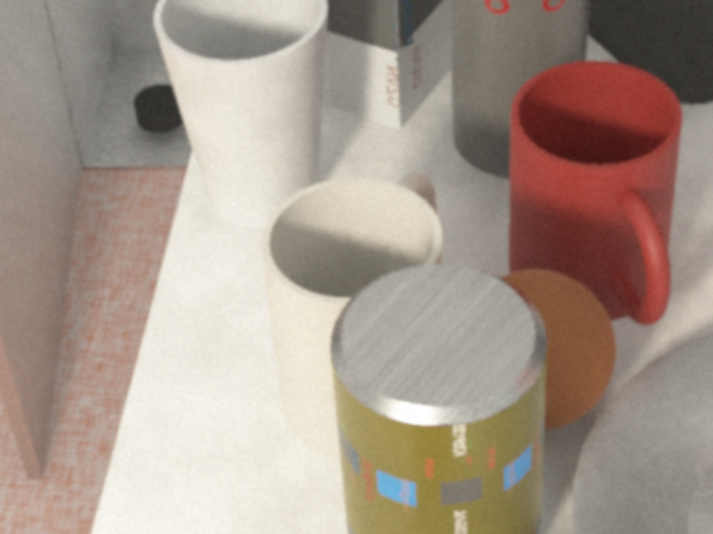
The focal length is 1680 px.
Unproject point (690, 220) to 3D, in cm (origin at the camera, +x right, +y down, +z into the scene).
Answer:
(15.1, -2.1, 76.2)

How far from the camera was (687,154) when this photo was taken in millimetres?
794

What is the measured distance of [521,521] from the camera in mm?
608

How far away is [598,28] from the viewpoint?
85.1 centimetres

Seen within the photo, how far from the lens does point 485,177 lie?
2.592 feet

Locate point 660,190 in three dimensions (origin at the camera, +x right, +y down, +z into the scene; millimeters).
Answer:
(123, -31, 681)

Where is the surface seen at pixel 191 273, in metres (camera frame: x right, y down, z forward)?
(-0.074, 0.003, 0.755)

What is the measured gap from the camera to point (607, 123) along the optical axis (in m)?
0.726

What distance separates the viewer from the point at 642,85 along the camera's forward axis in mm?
702

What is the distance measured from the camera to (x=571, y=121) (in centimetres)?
72.7

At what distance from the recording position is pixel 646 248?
655 mm

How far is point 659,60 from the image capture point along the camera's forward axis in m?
0.829
